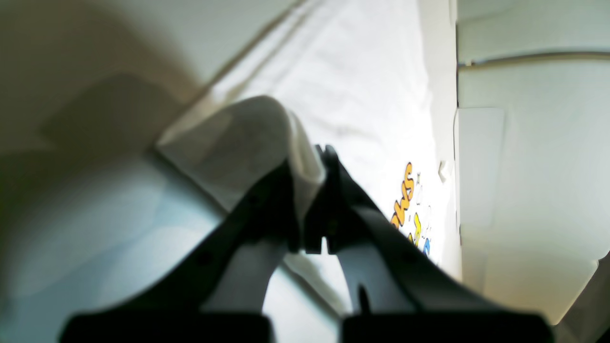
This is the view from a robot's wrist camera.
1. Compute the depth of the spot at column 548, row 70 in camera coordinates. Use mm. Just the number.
484
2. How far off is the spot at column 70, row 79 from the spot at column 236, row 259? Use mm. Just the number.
81
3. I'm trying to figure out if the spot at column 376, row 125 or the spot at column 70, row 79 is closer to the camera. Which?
spot at column 70, row 79
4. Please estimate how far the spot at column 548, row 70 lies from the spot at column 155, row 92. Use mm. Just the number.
661
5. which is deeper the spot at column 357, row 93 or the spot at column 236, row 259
spot at column 357, row 93
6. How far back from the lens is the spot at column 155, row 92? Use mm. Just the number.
103
